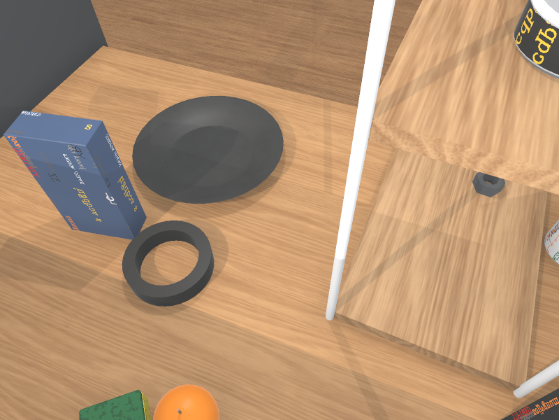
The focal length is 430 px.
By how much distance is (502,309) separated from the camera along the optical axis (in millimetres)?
475

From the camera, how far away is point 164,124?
66.6 centimetres

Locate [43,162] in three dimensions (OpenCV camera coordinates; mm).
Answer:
(-250, -51, 460)

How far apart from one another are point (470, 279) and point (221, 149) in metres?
0.383

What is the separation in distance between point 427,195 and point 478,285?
0.135 meters

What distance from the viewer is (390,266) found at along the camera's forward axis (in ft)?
1.675

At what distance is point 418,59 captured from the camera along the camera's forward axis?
291mm

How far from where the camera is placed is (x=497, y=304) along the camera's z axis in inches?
18.85

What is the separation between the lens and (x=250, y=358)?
46.6cm

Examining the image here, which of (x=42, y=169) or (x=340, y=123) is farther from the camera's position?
(x=340, y=123)

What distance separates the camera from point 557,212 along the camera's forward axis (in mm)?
571

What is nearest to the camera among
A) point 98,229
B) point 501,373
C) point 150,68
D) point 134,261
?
point 501,373

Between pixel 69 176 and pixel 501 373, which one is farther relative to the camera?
pixel 69 176

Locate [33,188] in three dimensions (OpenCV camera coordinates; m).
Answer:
(-0.350, -0.030, 0.617)

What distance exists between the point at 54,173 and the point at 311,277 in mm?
313

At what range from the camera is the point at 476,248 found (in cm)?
52.2

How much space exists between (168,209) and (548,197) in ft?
1.691
